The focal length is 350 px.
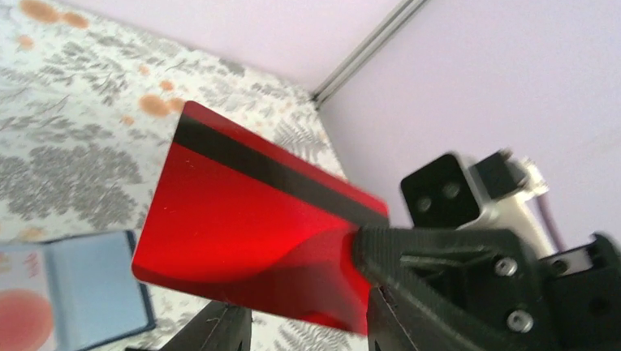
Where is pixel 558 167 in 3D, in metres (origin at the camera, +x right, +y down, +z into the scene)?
(0.377, -0.012, 0.538)

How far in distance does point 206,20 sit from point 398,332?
620 mm

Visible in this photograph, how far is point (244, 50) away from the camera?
67.3cm

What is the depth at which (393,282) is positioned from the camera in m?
0.107

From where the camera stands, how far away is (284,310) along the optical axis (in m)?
0.091

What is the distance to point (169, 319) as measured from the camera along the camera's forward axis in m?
0.343

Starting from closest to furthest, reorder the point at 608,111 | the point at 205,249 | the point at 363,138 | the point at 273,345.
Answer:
the point at 205,249 → the point at 273,345 → the point at 608,111 → the point at 363,138

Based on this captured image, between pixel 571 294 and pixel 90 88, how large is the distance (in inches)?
19.69

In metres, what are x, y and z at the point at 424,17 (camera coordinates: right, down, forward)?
(0.226, -0.313, 0.697)

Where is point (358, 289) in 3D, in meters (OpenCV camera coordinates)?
(0.015, 0.035, 0.109)

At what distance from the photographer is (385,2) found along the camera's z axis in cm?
69.2

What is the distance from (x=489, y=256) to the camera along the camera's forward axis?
0.138 metres

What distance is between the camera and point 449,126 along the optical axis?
25.78 inches

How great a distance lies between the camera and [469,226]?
181mm

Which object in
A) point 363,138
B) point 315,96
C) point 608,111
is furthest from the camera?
point 315,96

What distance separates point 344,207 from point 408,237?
0.081 feet

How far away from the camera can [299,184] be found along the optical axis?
110mm

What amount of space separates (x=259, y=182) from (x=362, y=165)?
69.5 cm

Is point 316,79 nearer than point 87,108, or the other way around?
point 87,108

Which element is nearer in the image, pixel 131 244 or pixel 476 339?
pixel 476 339

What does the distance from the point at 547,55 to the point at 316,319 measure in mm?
631

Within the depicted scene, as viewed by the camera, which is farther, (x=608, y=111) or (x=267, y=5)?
(x=267, y=5)

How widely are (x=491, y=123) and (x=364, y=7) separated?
1.067ft
